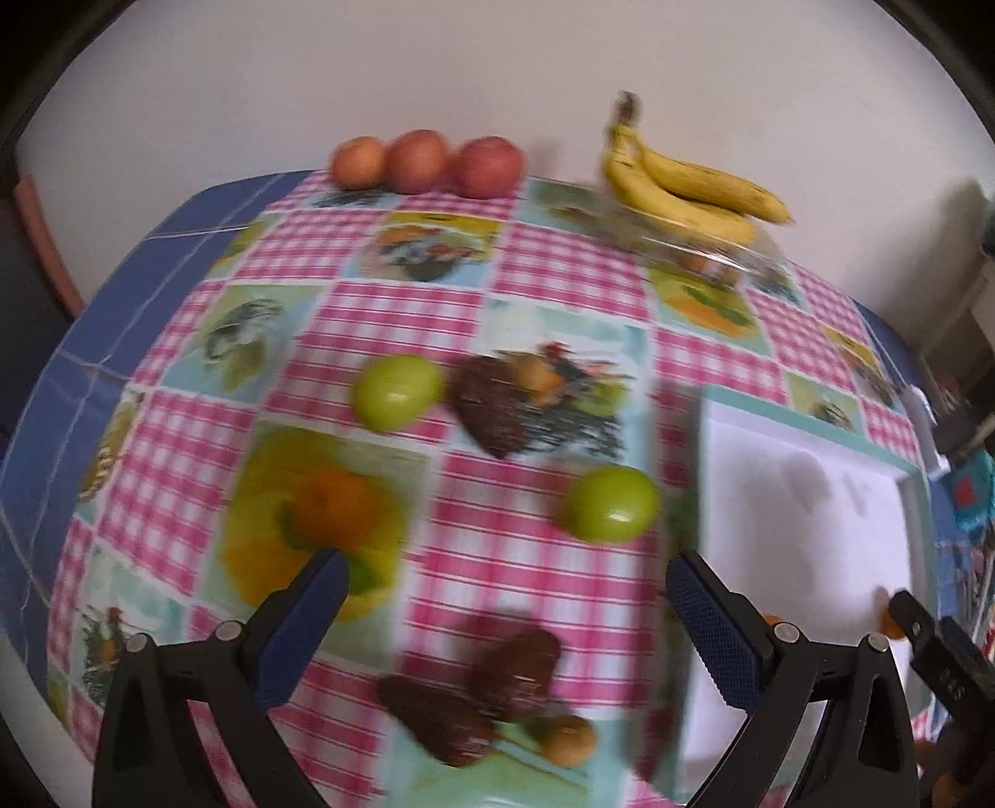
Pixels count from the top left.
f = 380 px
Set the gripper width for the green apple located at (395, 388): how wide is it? It measures about 48 mm.
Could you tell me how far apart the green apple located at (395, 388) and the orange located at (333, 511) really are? Roughly 68 mm.
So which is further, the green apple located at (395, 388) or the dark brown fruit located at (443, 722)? The green apple.
